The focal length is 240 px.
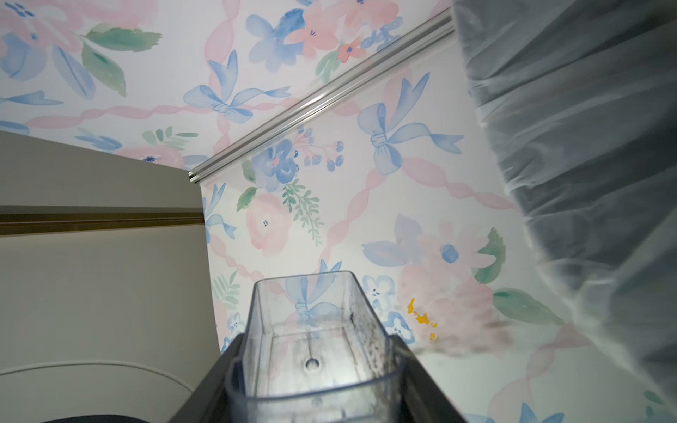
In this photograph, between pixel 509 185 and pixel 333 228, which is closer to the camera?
pixel 509 185

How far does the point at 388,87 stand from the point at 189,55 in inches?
14.10

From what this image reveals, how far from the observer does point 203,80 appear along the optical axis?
0.418 m

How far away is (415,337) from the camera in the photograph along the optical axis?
439 millimetres

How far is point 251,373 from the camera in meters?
0.092

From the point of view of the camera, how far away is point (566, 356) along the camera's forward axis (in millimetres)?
354

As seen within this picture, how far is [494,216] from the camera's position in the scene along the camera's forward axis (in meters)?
0.397

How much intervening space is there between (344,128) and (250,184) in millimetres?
286

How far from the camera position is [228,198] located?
26.39 inches

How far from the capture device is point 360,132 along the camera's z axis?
0.507m

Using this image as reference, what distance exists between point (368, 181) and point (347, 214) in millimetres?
77

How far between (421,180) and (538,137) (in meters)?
0.304

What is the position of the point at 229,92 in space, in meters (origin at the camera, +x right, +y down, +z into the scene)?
(-0.183, -0.215, 0.461)

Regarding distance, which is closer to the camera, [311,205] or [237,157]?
[311,205]

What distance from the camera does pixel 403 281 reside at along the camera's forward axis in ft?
1.484

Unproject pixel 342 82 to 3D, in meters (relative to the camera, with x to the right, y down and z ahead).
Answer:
(0.039, -0.251, 0.493)

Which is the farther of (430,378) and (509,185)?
(509,185)
